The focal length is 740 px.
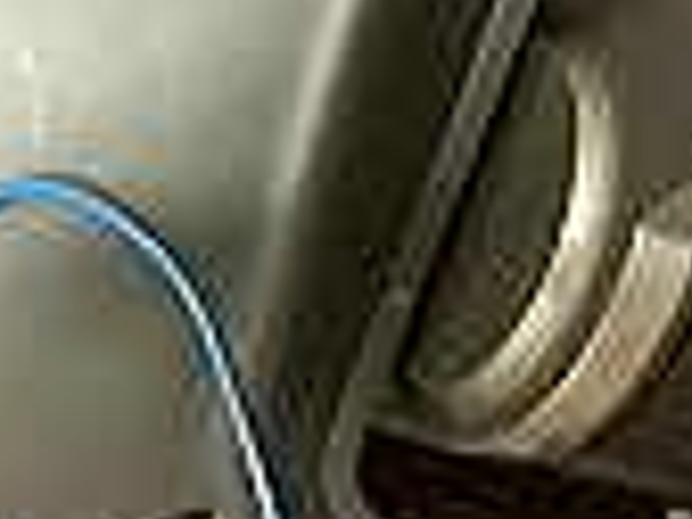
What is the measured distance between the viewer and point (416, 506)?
251mm

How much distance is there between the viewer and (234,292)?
0.228 meters

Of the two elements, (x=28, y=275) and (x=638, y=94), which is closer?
(x=638, y=94)

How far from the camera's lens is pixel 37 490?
22.2cm

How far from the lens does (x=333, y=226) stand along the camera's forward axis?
0.734 feet

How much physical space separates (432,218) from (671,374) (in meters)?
0.071

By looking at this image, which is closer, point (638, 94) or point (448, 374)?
point (638, 94)

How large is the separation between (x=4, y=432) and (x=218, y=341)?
69mm

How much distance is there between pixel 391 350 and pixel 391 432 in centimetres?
7.6

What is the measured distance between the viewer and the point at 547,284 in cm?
17.1

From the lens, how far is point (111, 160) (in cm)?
21.1

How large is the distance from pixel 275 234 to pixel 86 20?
0.082 metres

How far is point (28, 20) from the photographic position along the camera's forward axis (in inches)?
7.86

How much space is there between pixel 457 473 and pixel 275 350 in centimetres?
9.6

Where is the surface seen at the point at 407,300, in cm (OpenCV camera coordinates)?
(1.7, 1.2, 20.8)

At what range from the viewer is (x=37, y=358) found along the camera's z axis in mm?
215

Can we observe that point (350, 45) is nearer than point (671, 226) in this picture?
No

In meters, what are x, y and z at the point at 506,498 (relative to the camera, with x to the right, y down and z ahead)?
(0.060, 0.090, 0.280)

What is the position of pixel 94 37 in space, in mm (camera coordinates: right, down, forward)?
(-71, -63, 205)

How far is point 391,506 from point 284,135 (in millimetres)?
124

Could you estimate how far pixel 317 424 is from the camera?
0.740 ft
